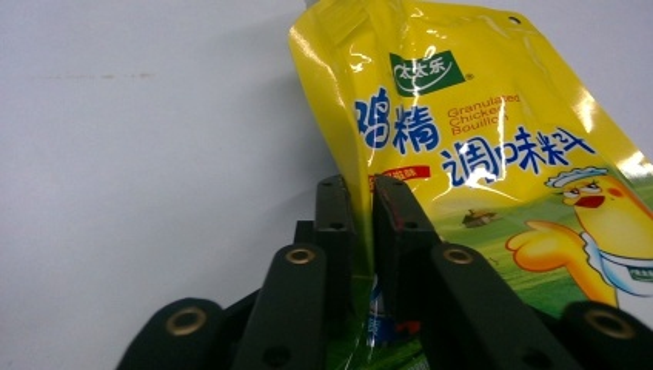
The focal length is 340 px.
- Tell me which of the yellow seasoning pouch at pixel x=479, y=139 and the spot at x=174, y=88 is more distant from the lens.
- In terms of distance to the camera, between the yellow seasoning pouch at pixel x=479, y=139 and the spot at x=174, y=88 the larger belongs to the spot at x=174, y=88.
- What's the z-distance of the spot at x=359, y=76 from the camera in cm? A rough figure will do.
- Measured from the camera, the spot at x=359, y=76 is 10 centimeters away.
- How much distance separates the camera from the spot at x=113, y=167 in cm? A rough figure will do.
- The depth of the spot at x=113, y=167 is 11 centimeters.
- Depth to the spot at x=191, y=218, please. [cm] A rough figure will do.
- The range from the camera to the spot at x=191, y=218 is 11 centimeters.
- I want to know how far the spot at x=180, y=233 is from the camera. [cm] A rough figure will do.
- The distance between the camera and the spot at x=180, y=233 comes out to 11 centimeters.
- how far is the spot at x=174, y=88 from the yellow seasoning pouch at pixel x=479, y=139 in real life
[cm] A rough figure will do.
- The 3D distance between the yellow seasoning pouch at pixel x=479, y=139 and the spot at x=174, y=88 comes to 12 centimeters.
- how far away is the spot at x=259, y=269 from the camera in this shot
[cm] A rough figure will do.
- From the lens, the spot at x=259, y=269 is about 10 centimeters away.
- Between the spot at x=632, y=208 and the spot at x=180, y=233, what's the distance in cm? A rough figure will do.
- The distance from the spot at x=632, y=208 to the spot at x=180, y=233 is 13 centimeters.
